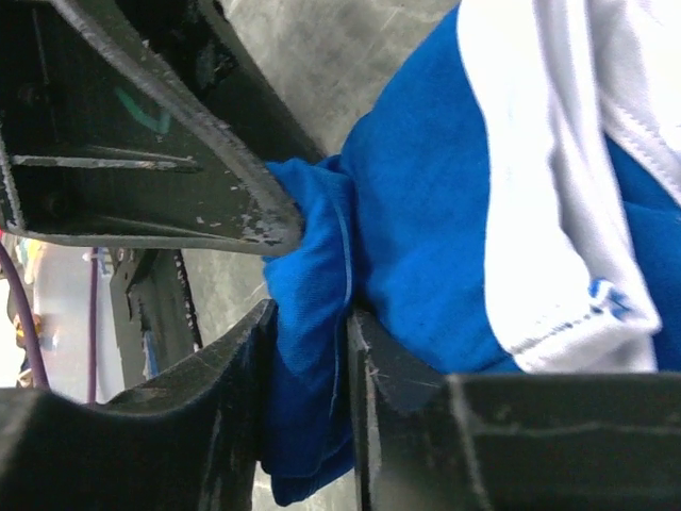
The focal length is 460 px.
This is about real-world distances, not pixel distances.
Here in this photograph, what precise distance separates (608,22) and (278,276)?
95 mm

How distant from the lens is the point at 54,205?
0.436ft

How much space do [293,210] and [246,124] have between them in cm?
5.2

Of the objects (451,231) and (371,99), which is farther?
(371,99)

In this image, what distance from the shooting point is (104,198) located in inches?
5.34

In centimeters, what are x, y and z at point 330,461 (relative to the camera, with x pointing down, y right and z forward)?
(5.7, -0.3, 12.8)

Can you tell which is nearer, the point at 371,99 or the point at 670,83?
the point at 670,83

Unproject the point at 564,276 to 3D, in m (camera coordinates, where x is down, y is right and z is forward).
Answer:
(0.003, 0.036, 0.075)

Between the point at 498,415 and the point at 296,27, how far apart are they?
8.25 inches

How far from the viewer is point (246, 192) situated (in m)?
0.124

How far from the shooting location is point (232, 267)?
0.233 metres

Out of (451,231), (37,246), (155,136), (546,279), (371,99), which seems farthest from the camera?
(37,246)

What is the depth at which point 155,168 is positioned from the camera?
124mm

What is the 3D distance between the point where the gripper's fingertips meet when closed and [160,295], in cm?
19.4

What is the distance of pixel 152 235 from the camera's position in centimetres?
13.2

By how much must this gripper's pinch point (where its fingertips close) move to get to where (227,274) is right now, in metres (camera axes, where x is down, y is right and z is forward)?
(-0.008, -0.050, 0.088)

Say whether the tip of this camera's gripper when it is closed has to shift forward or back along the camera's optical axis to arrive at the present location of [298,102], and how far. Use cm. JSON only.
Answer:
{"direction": "forward", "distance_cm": 5.0}

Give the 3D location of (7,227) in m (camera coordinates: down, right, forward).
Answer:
(-0.008, -0.094, 0.128)

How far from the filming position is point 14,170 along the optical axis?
0.391ft

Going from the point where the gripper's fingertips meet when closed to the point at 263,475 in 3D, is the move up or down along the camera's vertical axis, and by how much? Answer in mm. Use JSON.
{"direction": "down", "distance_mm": 75}

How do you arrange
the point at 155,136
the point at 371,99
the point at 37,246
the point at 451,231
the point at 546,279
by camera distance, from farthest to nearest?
the point at 37,246 > the point at 371,99 > the point at 155,136 > the point at 451,231 > the point at 546,279

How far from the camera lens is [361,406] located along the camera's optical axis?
0.356 feet

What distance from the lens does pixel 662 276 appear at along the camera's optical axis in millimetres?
83

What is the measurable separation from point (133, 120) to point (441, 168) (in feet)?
0.269

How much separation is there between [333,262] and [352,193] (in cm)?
2.0

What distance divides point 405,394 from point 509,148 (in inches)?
1.91

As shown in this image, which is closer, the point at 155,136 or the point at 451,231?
the point at 451,231
